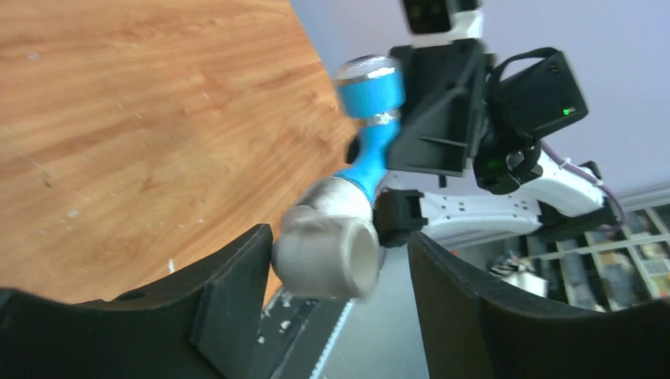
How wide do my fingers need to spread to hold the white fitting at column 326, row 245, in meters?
Roughly 0.042 m.
